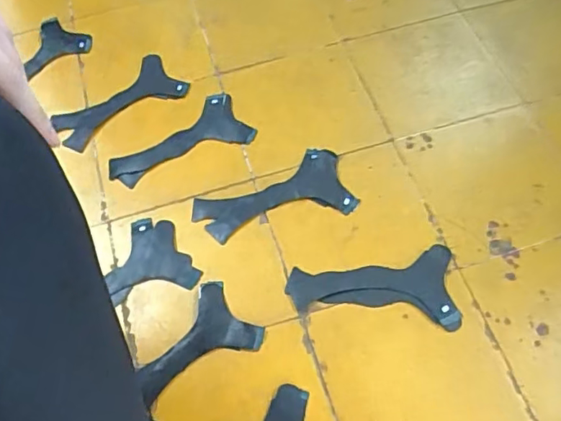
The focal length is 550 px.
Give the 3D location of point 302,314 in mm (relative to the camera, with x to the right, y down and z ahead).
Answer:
(25, 120, 632)

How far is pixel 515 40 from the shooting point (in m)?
0.799

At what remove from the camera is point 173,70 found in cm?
79.4

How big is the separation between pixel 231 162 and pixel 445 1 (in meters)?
0.399

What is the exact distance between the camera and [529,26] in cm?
80.7

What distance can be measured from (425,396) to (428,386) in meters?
0.011

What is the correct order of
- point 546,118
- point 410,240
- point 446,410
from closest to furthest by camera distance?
point 446,410 < point 410,240 < point 546,118

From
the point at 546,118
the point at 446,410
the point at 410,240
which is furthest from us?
the point at 546,118

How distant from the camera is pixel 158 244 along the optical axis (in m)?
0.679

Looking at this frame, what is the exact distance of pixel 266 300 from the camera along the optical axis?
0.639 m

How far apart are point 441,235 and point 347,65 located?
284mm

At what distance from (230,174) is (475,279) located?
32.6cm

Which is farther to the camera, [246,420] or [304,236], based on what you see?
[304,236]

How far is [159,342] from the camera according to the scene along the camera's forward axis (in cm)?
62.4

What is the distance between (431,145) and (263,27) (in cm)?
30.3

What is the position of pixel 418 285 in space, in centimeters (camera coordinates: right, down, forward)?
(16.0, 8.6, 64.0)

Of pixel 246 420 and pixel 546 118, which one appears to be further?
pixel 546 118

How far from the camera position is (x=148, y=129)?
0.756 m

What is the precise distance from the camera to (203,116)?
763mm

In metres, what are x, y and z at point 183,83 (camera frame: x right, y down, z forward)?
(-0.139, -0.182, 0.783)

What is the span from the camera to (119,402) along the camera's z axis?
0.350 m

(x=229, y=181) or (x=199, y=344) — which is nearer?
(x=199, y=344)

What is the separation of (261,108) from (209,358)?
1.128 ft
